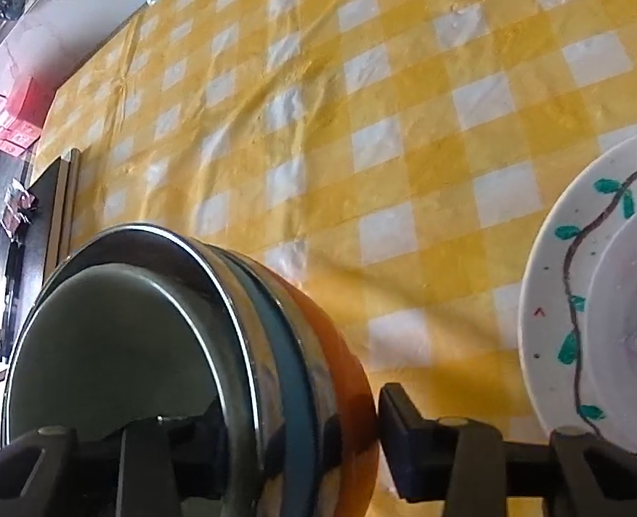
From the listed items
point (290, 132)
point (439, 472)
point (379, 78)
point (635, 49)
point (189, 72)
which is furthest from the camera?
point (189, 72)

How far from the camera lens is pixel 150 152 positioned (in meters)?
0.423

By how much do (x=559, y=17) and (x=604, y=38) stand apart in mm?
29

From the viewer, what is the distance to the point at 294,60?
34.9 cm

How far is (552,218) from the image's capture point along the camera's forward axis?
7.60 inches

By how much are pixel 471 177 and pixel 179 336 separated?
0.515 feet

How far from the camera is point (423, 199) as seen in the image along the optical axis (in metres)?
0.256

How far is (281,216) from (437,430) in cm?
22.1

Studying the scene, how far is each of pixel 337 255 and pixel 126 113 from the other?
30.9 cm

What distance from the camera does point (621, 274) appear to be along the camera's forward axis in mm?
170

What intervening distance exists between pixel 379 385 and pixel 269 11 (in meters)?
0.299

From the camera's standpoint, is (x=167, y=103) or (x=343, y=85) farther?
(x=167, y=103)

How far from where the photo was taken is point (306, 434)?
0.107 meters

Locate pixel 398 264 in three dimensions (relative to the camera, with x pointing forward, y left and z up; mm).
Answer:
(254, -37, -3)

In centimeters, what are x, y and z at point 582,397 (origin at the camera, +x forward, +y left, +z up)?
(17.0, -9.2, -4.8)

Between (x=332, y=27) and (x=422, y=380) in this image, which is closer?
(x=422, y=380)

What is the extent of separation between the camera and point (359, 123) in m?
0.297

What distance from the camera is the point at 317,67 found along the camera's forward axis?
1.096 ft

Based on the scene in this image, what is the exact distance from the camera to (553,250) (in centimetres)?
19.1

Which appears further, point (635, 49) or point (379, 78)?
point (379, 78)

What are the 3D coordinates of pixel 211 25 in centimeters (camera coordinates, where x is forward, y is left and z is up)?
(44.0, 9.3, 20.4)

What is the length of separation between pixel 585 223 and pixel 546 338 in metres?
0.046

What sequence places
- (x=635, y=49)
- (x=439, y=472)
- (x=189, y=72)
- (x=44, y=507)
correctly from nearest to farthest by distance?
1. (x=44, y=507)
2. (x=439, y=472)
3. (x=635, y=49)
4. (x=189, y=72)
